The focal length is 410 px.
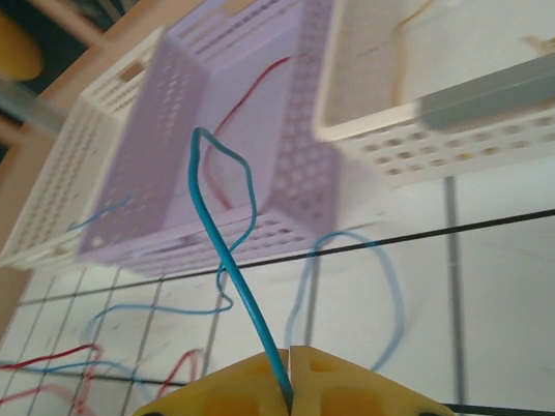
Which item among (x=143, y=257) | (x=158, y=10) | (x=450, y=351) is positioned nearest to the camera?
(x=450, y=351)

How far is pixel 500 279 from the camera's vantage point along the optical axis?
0.708 feet

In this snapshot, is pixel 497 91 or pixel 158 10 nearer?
pixel 497 91

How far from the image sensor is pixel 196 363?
336mm

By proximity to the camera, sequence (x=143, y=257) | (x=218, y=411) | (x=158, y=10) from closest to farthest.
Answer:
(x=218, y=411) → (x=143, y=257) → (x=158, y=10)

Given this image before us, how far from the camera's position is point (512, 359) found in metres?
0.195

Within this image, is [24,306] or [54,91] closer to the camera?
[24,306]

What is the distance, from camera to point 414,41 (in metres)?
0.344

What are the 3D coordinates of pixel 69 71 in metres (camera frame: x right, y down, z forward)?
(-0.382, -0.251, 0.758)

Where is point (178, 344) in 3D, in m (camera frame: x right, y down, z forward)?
(-0.089, 0.122, 0.363)

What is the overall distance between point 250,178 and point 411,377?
9.50 inches

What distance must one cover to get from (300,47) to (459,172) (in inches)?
5.91

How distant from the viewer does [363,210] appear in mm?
298

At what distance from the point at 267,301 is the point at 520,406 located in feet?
0.592

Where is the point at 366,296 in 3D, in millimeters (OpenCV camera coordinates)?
(58, 58, 264)

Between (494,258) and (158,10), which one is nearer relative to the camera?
(494,258)

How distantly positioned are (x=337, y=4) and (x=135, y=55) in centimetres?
43.6

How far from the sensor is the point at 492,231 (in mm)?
231

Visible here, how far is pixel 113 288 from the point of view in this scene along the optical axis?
49.0cm

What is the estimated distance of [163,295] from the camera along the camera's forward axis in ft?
1.359

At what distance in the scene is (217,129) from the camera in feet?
1.624

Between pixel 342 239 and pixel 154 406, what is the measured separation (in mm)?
243

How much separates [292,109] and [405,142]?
0.289 ft
